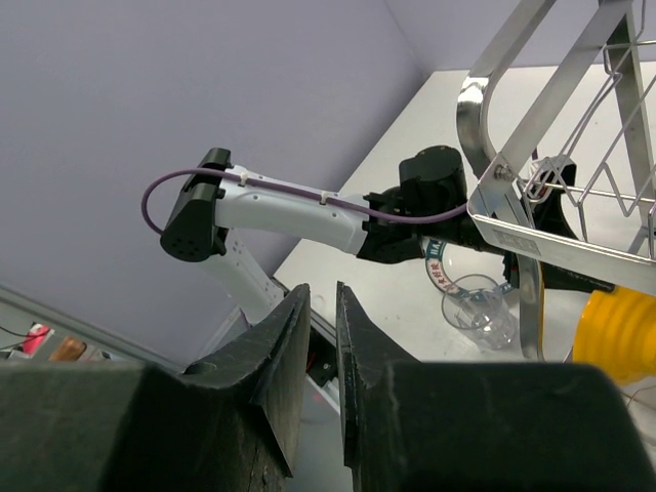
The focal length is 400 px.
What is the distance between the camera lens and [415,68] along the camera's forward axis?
1104 mm

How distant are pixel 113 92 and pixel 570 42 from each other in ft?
2.843

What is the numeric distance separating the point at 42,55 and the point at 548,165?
0.793 m

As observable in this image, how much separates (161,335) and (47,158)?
1.418 feet

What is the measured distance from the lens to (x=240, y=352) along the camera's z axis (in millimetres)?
85

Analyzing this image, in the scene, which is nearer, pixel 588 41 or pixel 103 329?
pixel 588 41

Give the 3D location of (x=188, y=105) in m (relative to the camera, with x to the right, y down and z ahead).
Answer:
(-0.300, -0.281, 0.811)

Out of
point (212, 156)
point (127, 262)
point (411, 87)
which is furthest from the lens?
point (411, 87)

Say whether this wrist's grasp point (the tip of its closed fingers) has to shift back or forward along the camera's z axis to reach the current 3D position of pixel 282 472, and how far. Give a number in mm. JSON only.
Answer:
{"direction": "back", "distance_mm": 63}

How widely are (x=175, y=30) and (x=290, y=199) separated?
53.0 cm

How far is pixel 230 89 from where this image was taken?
85.0 cm

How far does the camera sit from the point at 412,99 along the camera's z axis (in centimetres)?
106.7

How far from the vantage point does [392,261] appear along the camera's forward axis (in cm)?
50.1

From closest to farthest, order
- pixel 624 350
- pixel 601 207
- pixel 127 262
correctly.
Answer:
pixel 624 350, pixel 601 207, pixel 127 262

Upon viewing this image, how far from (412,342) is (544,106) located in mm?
455

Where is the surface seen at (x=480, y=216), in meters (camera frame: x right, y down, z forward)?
(0.090, -0.017, 0.252)

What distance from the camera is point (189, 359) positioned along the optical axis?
96.3 centimetres

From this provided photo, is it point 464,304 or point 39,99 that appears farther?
point 39,99

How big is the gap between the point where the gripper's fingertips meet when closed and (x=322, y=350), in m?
0.629

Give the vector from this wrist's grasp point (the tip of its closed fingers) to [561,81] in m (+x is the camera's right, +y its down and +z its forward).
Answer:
(0.171, -0.138, 0.144)

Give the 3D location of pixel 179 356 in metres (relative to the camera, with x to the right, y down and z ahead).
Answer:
(-0.372, 0.268, 0.953)

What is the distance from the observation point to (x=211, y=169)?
46.5 cm

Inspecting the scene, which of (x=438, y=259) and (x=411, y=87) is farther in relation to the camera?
(x=411, y=87)

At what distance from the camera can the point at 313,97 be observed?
37.89 inches

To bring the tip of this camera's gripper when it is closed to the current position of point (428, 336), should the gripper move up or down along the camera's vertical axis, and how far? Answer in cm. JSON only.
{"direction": "down", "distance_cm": 13.2}

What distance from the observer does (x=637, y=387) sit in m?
0.452

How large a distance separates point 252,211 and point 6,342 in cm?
77.8
